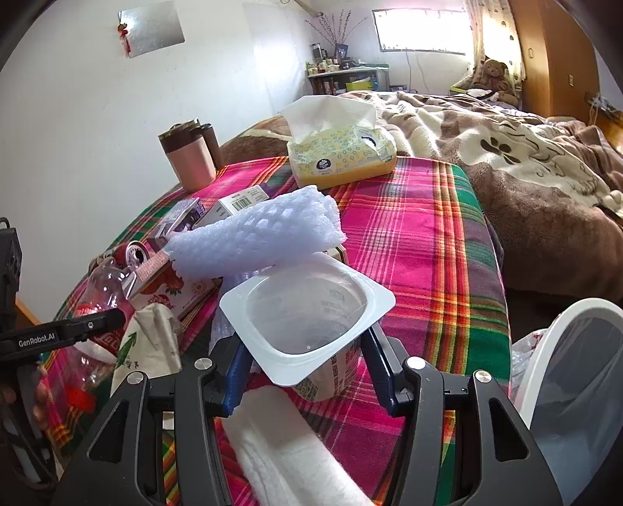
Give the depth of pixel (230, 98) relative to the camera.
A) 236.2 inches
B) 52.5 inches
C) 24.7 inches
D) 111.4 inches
B)
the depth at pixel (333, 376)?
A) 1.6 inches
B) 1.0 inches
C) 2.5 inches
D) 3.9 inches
D)
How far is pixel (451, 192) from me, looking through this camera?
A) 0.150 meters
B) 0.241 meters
B)
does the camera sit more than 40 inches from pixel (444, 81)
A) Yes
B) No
A)
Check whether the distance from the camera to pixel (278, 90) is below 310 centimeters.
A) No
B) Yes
B)
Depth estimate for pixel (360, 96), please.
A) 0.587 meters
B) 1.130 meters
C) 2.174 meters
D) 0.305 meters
B)
